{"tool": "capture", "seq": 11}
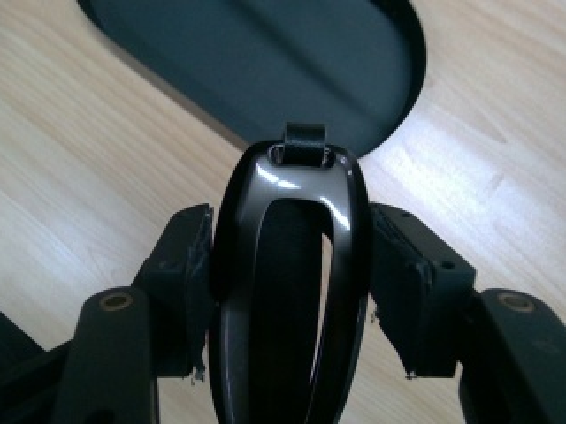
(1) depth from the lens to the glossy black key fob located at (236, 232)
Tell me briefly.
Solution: About 89 mm from the camera.
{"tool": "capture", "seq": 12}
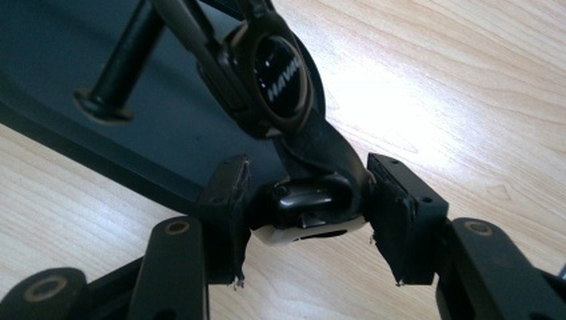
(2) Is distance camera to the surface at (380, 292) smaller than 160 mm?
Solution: no
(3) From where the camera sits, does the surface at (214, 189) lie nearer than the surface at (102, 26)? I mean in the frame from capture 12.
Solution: yes
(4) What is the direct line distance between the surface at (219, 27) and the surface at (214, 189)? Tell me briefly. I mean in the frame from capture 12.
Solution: It's about 181 mm.
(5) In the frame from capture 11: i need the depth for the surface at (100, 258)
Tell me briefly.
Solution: Close to 324 mm.
